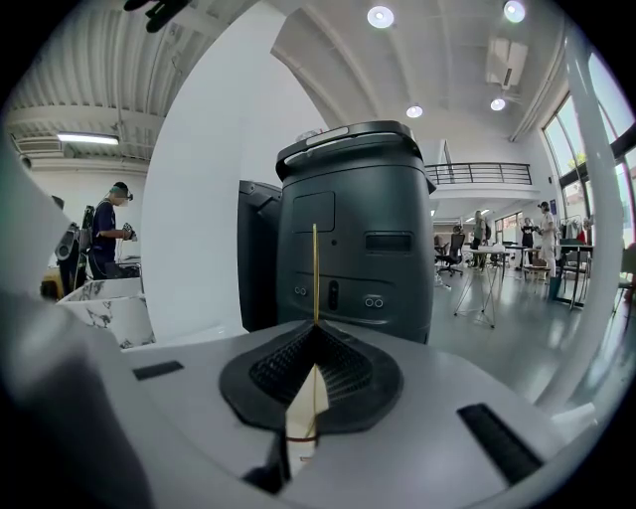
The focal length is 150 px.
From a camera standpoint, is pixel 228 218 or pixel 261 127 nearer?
pixel 228 218

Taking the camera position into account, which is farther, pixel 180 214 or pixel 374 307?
pixel 374 307

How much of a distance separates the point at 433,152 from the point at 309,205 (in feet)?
19.798

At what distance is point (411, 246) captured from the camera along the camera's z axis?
0.348 m

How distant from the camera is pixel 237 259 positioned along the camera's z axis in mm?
399

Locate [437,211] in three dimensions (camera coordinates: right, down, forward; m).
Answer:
(4.207, -1.385, 4.314)

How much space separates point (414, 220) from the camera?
1.137ft

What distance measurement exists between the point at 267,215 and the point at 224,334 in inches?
25.59

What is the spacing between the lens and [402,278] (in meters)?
0.357

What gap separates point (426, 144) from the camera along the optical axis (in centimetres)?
369.5

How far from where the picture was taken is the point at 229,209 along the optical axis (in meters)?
0.374

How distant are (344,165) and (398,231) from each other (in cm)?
24.8

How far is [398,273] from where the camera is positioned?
36.0 cm

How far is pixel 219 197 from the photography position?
347mm

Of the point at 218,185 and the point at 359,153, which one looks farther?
the point at 359,153

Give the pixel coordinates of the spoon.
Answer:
(315, 269)

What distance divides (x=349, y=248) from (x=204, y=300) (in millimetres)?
414

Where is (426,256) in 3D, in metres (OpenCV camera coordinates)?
(0.293, 0.016, 0.348)
